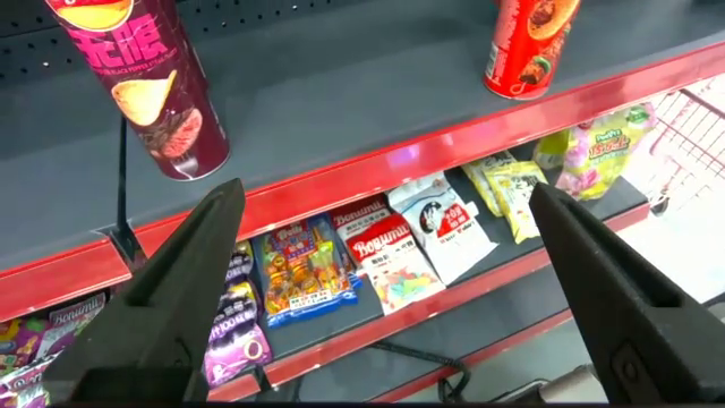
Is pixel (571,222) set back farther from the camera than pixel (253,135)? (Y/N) N
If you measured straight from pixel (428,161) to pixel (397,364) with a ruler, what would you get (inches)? 30.9 in or so.
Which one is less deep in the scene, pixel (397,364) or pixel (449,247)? Going with pixel (449,247).
